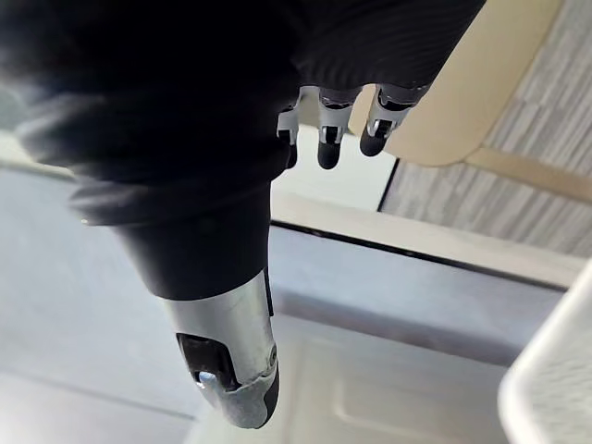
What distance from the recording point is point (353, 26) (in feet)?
0.195

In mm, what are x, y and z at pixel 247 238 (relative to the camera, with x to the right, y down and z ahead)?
(-9, 1, 61)

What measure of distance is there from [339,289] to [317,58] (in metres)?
0.373

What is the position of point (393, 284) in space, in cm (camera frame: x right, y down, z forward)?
(14.5, 7.2, 38.8)

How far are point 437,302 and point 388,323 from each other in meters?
0.076

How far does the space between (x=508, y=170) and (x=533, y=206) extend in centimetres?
5.7

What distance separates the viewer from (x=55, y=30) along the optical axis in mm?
35

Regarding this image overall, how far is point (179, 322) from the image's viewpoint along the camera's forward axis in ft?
0.218

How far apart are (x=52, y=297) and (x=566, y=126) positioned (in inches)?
36.85

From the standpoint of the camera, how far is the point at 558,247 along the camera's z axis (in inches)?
13.64

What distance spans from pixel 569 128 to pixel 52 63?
47.1cm

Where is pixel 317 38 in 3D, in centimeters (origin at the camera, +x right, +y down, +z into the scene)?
(0.6, -4.2, 6.0)

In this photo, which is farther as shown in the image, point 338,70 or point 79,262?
point 79,262

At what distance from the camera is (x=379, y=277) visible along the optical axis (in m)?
0.389

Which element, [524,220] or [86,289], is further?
[86,289]

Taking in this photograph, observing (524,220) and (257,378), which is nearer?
(257,378)

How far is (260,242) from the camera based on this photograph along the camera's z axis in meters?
0.066

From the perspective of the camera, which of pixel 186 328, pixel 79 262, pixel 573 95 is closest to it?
pixel 186 328

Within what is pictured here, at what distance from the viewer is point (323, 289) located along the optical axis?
1.376 feet

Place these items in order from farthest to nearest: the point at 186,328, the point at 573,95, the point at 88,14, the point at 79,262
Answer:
the point at 79,262
the point at 573,95
the point at 186,328
the point at 88,14

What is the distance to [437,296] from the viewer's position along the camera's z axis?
1.243 ft

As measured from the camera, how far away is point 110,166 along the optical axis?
0.152 feet

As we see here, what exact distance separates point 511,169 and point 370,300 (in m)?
0.238
